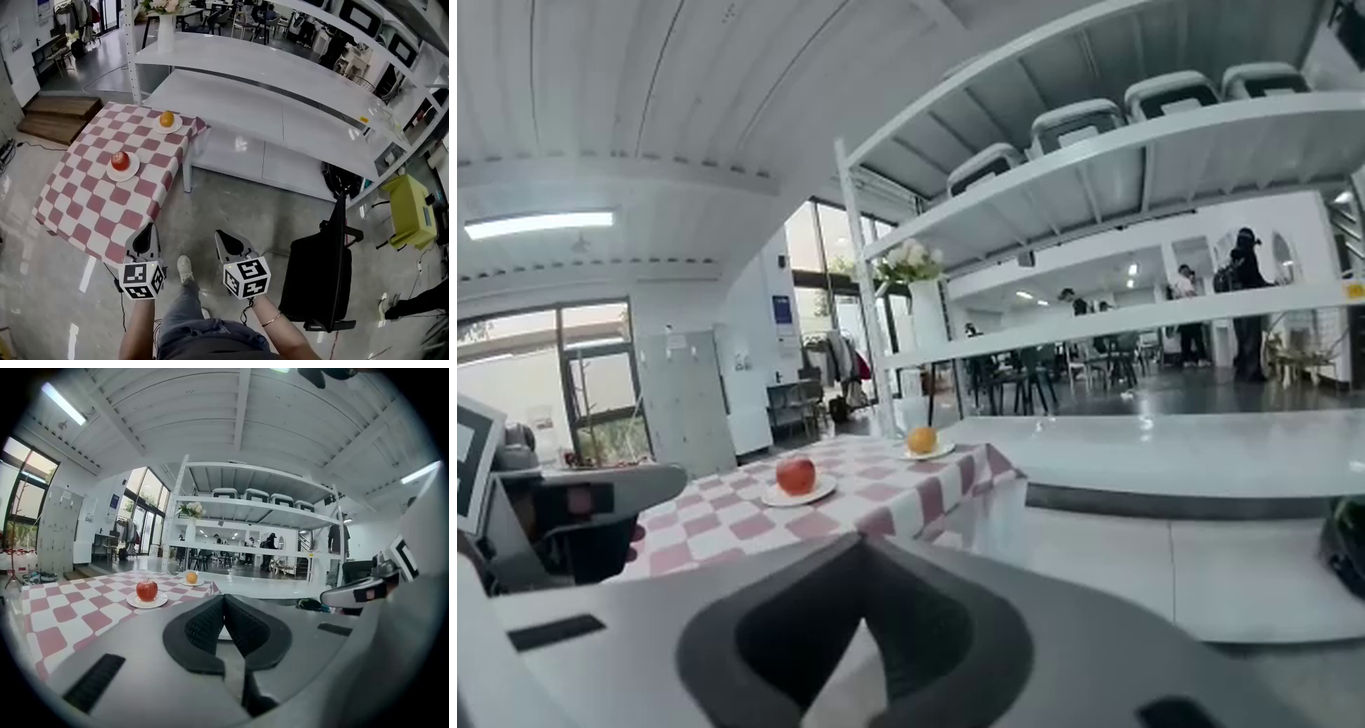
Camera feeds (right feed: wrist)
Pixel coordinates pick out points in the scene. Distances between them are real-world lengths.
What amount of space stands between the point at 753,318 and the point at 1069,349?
462.3 cm

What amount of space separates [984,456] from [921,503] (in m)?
0.250

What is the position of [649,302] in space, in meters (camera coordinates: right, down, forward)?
(-3.131, -0.835, 2.747)

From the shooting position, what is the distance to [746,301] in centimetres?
372.8

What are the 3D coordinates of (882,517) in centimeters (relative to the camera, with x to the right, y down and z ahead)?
(-4.1, 23.8, 41.4)

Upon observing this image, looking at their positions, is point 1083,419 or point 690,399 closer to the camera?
point 1083,419

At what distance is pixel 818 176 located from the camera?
2144mm

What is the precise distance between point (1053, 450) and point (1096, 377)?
4.084m

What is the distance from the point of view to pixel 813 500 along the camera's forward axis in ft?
1.581

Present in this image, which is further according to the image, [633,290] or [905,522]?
[633,290]

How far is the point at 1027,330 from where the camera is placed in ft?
2.491

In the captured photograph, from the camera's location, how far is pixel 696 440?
106.21 inches

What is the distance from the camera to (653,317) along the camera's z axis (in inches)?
109.24

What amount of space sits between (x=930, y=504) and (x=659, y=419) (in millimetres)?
3348

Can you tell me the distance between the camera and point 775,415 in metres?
3.620

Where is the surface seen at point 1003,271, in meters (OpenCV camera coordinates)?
(2.043, -2.018, 6.327)

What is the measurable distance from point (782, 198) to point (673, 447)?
9.302 ft

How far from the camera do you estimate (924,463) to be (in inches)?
24.46

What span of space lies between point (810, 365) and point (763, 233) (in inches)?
86.42

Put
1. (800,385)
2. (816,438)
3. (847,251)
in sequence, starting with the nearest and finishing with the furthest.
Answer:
(816,438) < (800,385) < (847,251)

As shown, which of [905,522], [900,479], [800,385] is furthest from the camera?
[800,385]

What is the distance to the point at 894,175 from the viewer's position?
1261 mm

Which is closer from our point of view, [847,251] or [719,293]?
[719,293]
